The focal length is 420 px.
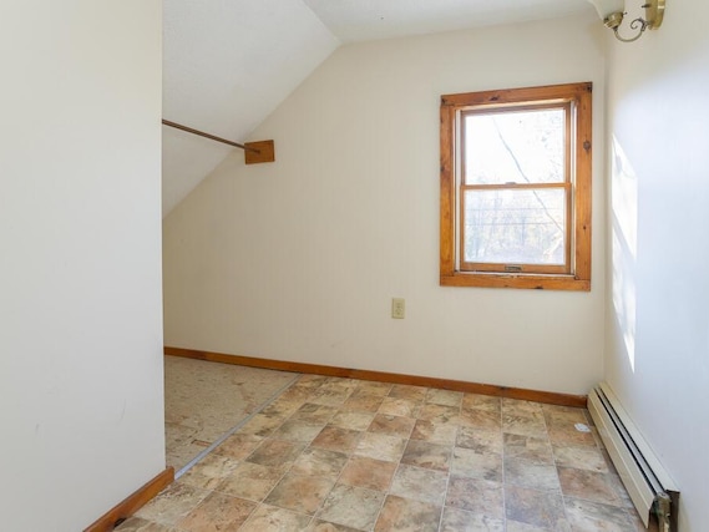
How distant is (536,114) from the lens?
2.39 meters

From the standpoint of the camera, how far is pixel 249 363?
3016 millimetres

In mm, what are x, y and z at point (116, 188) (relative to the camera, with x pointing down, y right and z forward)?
(-253, -780, 1344)

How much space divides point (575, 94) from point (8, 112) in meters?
2.45

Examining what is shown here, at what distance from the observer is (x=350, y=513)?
1.45 m

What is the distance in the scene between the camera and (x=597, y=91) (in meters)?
2.23

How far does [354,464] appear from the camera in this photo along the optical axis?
69.3 inches

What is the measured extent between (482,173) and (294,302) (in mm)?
1468

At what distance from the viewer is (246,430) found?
81.1 inches

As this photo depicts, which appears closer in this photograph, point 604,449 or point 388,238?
point 604,449

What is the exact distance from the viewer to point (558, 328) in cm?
237

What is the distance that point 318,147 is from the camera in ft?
8.97

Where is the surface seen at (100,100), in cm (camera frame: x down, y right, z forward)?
(-51, -79, 127)

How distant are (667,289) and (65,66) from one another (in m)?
1.97

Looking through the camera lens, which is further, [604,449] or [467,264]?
[467,264]

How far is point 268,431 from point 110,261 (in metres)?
1.16

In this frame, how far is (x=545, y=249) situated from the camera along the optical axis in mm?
2414

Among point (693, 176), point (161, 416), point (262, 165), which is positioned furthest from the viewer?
point (262, 165)

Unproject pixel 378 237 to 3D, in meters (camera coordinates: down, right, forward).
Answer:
(-0.18, 0.15, 2.64)

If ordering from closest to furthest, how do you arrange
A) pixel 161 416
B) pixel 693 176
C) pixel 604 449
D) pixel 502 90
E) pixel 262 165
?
pixel 693 176
pixel 161 416
pixel 604 449
pixel 502 90
pixel 262 165

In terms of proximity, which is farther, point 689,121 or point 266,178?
point 266,178

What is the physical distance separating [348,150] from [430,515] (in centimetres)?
204

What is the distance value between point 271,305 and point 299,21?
178 centimetres
